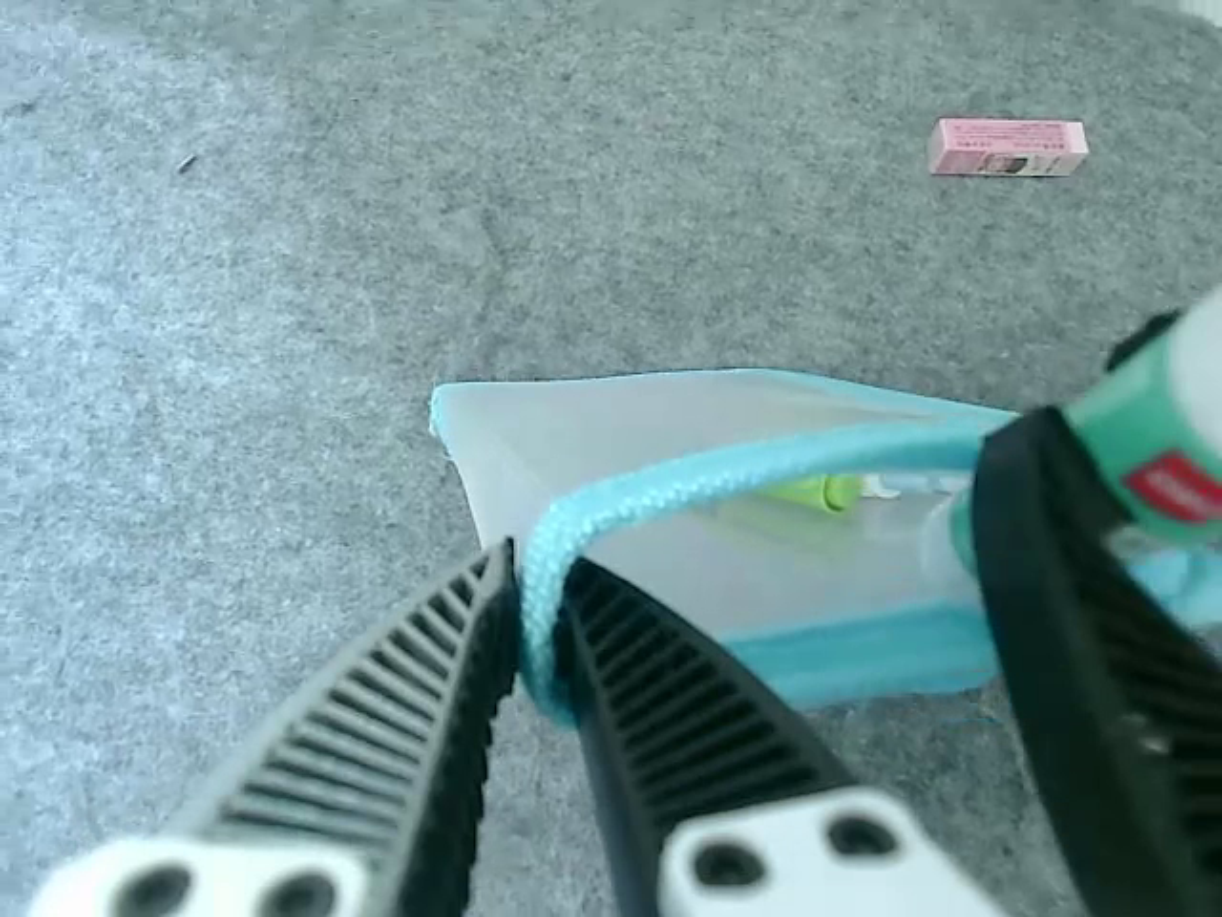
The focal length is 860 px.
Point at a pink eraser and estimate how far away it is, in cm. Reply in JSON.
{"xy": [965, 144], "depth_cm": 33.4}
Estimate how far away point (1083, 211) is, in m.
0.34
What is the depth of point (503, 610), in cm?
12.0
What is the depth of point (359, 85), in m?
0.34
